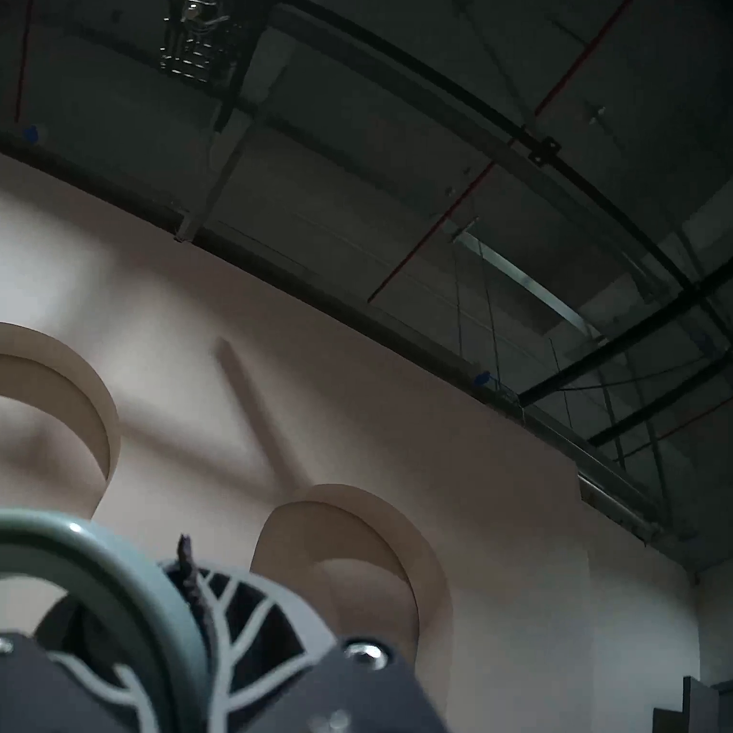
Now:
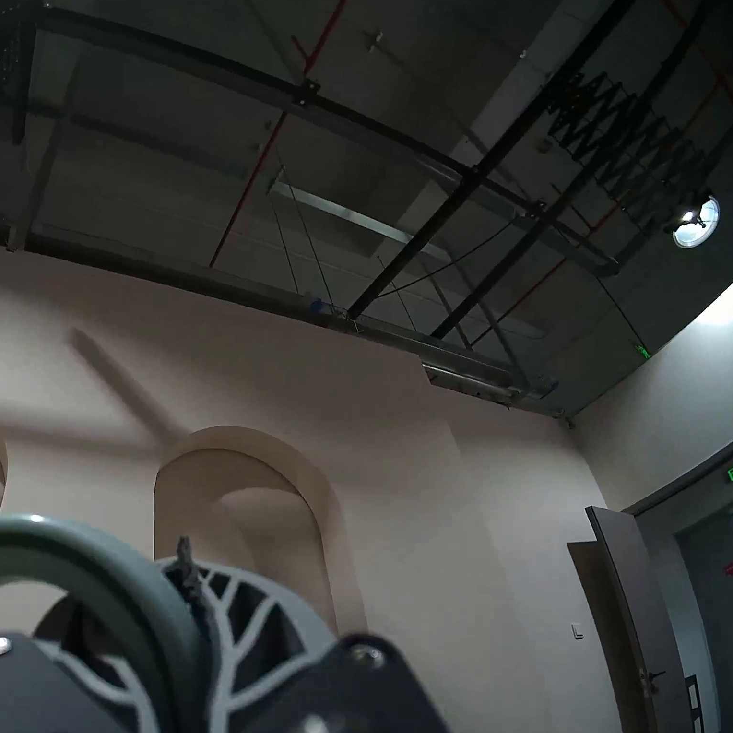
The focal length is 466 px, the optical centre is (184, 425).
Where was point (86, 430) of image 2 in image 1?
[205, 450]
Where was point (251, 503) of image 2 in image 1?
[354, 578]
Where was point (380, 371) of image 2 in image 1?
[533, 470]
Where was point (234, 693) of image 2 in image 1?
on the gripper
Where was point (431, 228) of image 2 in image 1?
[634, 335]
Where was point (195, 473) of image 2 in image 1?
[303, 526]
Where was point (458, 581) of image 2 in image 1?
[546, 730]
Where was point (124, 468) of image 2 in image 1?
[235, 502]
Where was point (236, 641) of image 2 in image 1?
on the gripper
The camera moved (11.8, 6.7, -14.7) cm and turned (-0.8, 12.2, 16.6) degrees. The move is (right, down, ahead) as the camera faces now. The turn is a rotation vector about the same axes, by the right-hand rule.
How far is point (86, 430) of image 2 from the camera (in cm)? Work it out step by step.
Same point in image 1: (205, 450)
Lens distortion: small
Without the rotation = (205, 450) rotated by (0.8, -12.2, -16.6) degrees = (112, 451)
Shift in x = 112 - 86 = 26 px
Pixels from centre = 112 - 184 = -72 px
Depth = (focal length * move right - pixels from centre * move ahead) / shift = (466 * 11.8 - (-72) * (-14.7)) / 26 = (5498.8 - 1058.4) / 26 = 4440.4 / 26 = 170.8 cm
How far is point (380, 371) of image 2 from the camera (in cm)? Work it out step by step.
Same point in image 1: (533, 470)
Lens distortion: too large to triangulate
Estimated depth: about 260.1 cm
